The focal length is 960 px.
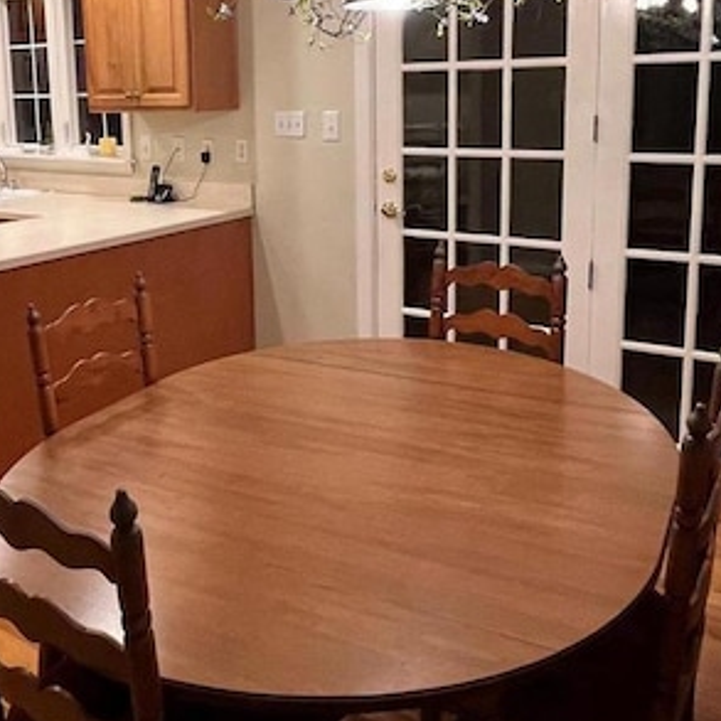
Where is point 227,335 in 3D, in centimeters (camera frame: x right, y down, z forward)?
(-58, -11, 409)

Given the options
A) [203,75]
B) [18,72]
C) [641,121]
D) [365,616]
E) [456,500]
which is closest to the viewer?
[365,616]

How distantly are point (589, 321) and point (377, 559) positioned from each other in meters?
2.20

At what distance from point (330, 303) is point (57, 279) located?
1.19 meters

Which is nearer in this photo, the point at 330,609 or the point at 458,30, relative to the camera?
the point at 330,609

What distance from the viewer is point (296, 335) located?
4115mm

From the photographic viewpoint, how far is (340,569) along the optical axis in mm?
1383

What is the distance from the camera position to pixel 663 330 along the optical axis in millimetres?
3322

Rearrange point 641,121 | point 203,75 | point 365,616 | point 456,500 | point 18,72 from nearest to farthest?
point 365,616 → point 456,500 → point 641,121 → point 203,75 → point 18,72

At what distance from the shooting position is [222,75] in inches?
152

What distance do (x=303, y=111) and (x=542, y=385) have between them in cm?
202

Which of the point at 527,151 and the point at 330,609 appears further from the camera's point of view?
the point at 527,151

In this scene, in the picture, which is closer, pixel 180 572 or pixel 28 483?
pixel 180 572

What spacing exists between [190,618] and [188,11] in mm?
2988

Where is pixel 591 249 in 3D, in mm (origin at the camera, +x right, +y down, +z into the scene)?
(785, -385, 3351)

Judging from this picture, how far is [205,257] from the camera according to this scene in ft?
12.8

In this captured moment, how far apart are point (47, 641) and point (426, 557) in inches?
21.9

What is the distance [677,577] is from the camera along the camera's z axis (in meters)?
1.31

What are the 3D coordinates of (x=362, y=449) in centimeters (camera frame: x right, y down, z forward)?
(0, 17, 183)

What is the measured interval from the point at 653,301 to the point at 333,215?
1280 mm

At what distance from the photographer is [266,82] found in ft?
12.7

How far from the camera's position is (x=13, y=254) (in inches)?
119

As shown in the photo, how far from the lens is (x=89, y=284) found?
3.36 m
